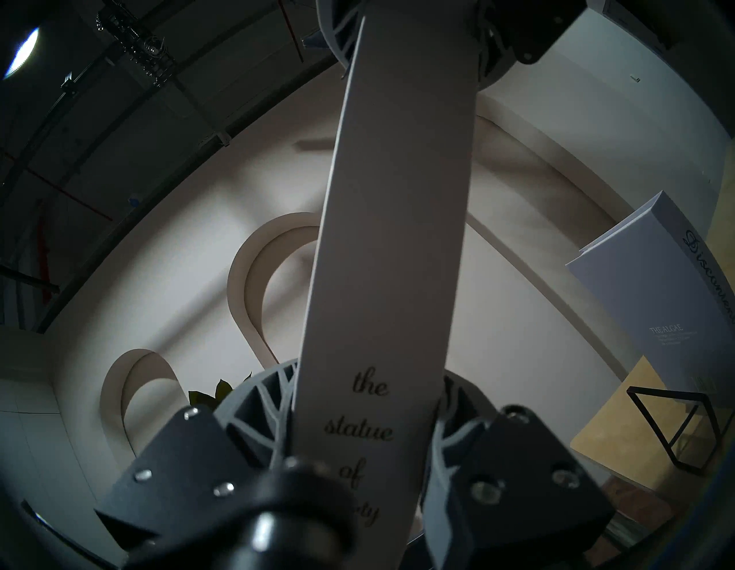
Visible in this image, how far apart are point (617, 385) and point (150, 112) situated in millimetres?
4641

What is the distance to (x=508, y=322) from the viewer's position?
4.133 feet

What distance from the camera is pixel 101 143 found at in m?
2.520

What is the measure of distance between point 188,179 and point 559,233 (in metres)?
2.466

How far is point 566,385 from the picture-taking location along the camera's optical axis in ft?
3.731

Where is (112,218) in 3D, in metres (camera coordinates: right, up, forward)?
(-3.272, 0.843, 3.183)

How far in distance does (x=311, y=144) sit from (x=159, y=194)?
1.198 metres

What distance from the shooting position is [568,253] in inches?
57.59

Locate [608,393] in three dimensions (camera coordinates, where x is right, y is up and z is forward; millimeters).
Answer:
(1140, -508, 1081)

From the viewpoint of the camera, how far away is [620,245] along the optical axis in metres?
0.214

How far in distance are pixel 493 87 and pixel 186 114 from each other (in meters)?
3.315

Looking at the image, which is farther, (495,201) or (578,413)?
(495,201)

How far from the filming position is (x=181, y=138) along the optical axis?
3175 millimetres

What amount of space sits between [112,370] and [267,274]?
125.5 centimetres

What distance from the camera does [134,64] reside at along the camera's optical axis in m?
2.216

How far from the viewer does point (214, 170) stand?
185.3cm

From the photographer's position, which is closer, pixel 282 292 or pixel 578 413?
pixel 578 413

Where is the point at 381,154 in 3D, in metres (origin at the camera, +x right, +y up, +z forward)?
(0.006, 0.040, 0.085)

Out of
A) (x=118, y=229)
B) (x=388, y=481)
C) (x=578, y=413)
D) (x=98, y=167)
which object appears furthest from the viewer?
(x=98, y=167)

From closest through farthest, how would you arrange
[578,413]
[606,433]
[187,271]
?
1. [606,433]
2. [578,413]
3. [187,271]

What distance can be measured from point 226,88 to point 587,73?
12.348 feet

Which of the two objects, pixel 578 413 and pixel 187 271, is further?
pixel 187 271

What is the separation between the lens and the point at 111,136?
8.417 ft
